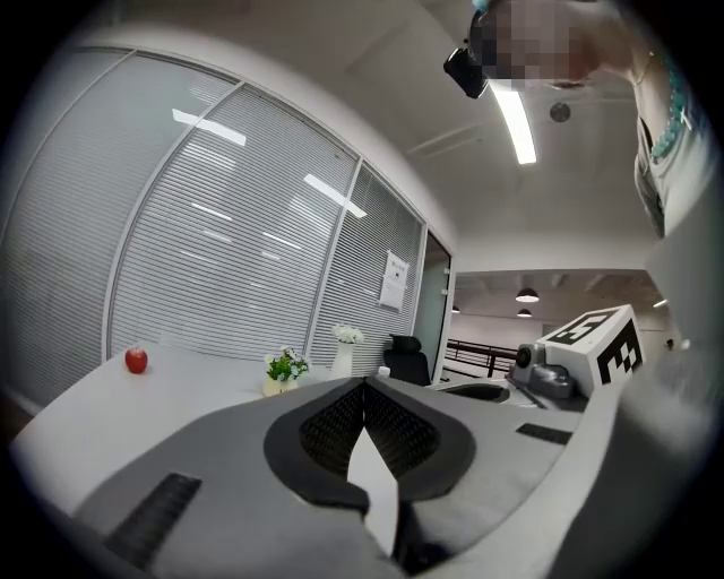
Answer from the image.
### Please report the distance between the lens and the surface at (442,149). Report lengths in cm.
169.9

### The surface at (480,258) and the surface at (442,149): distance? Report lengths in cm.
169.5

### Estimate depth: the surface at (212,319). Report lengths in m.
0.683

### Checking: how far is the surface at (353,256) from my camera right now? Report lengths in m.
1.275

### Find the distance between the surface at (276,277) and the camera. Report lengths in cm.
91.2

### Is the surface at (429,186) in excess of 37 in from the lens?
yes

